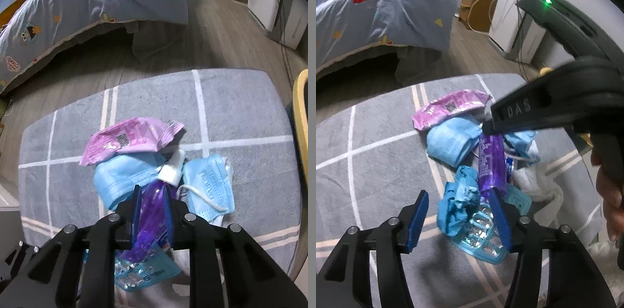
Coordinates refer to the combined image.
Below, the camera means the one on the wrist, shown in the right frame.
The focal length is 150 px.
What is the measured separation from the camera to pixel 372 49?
368mm

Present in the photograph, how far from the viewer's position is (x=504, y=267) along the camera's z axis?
13.9 centimetres

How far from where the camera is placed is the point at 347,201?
0.433 feet

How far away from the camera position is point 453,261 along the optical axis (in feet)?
0.441

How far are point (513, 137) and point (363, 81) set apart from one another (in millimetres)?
750

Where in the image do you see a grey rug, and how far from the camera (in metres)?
(364, 178), 0.152 metres

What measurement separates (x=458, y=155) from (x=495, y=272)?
154 millimetres

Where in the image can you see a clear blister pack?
[483,237]

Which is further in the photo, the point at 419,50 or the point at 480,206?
the point at 419,50

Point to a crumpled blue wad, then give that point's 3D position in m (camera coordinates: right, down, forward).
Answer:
(459, 209), at (-0.009, 0.050, 0.127)

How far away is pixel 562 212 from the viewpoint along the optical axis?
0.601ft

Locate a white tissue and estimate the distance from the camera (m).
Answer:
(537, 187), 0.176 m

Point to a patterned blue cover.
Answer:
(341, 35)

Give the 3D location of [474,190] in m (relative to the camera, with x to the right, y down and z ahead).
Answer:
(0.005, 0.034, 0.133)

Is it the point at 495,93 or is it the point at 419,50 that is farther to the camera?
the point at 419,50

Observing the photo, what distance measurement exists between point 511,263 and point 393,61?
0.952 m

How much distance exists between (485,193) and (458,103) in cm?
12.7

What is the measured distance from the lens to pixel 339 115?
0.176 metres

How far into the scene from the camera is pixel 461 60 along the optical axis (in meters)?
0.714

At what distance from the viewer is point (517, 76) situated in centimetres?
31.0

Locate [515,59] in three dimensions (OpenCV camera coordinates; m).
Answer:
(0.341, -0.670, 0.850)

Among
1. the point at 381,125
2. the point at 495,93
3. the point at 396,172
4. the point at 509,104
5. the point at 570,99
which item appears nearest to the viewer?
the point at 570,99
